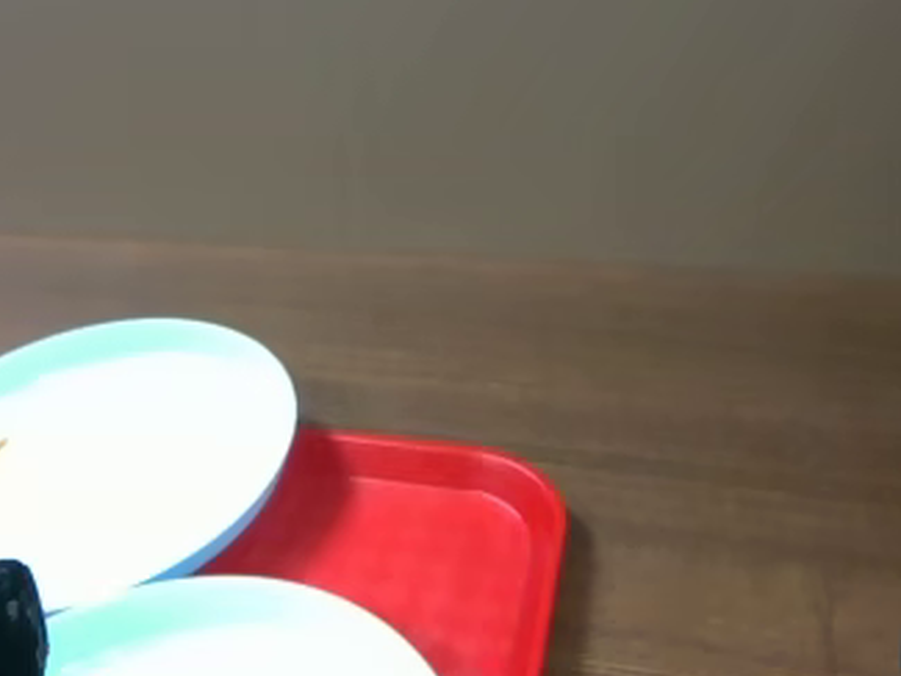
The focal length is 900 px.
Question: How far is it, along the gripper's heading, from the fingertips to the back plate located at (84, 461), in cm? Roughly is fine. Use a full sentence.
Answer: The approach depth from the fingertips to the back plate located at (84, 461) is about 27 cm.

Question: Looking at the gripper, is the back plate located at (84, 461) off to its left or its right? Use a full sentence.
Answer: Measured against the claw, the back plate located at (84, 461) lies left.

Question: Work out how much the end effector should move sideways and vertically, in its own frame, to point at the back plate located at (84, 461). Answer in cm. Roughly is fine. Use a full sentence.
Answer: To center the back plate located at (84, 461) on the tool axis, the gripper moves 18 cm left and 18 cm down.

